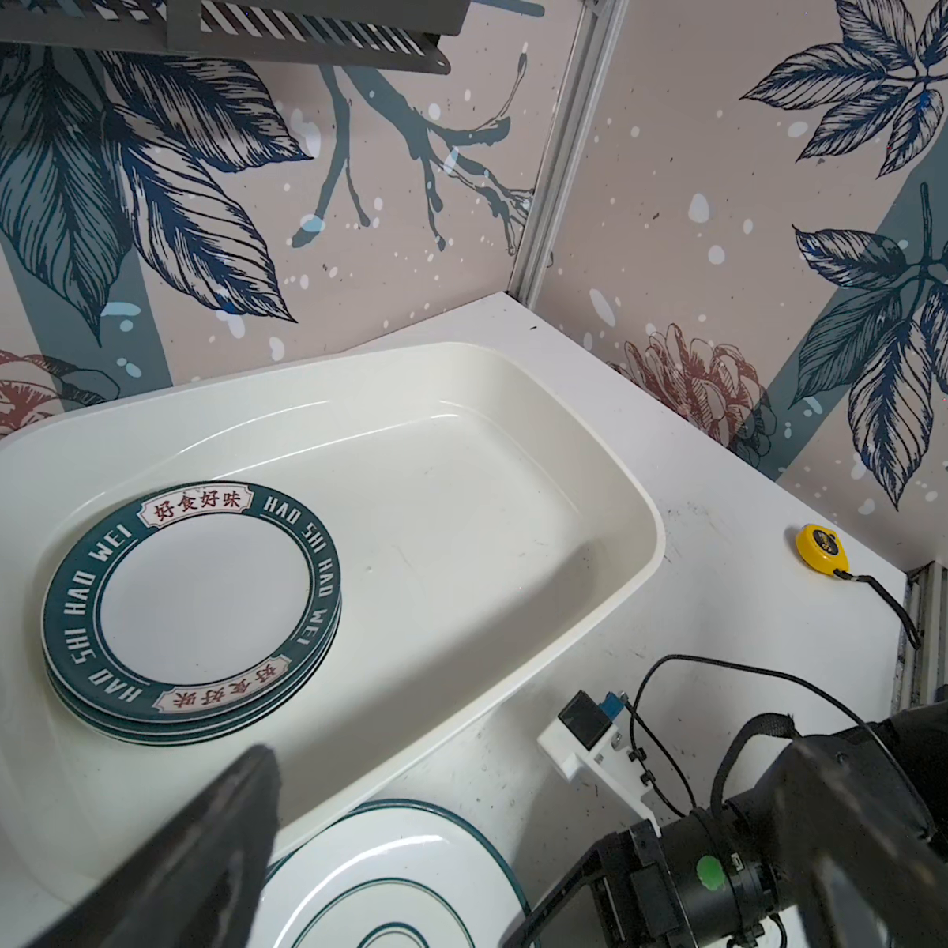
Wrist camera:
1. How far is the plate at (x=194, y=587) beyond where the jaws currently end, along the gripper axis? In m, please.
0.255m
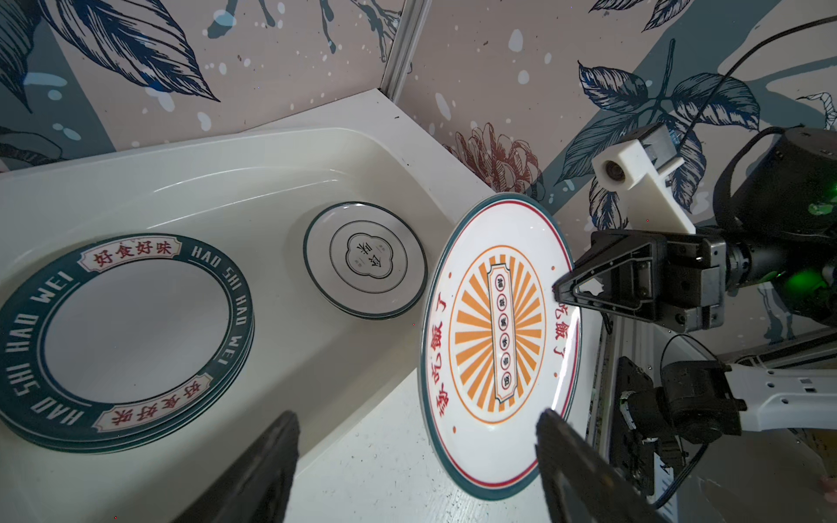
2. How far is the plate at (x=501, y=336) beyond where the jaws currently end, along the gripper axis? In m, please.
0.092m
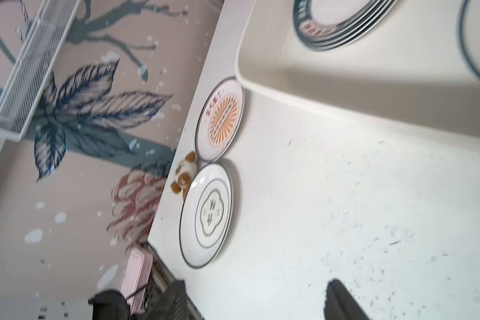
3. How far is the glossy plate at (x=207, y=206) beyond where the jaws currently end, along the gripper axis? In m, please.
0.344m
